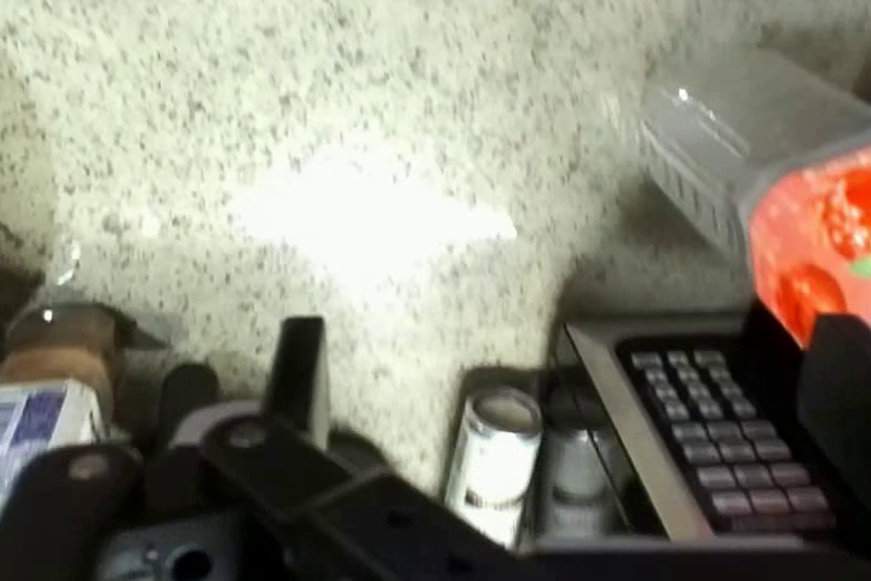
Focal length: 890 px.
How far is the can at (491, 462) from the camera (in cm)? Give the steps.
Real size ~ 5.5 cm
Endpoints: (454, 455), (533, 472)
Apparent size = sqrt((533 - 454)**2 + (472 - 455)**2) = 81 px
Depth = focal length * real size / apparent size = 890 * 5.5 / 81 = 60.4 cm
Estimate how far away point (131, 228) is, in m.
0.505
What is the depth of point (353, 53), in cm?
46.9
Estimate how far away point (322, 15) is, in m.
0.456
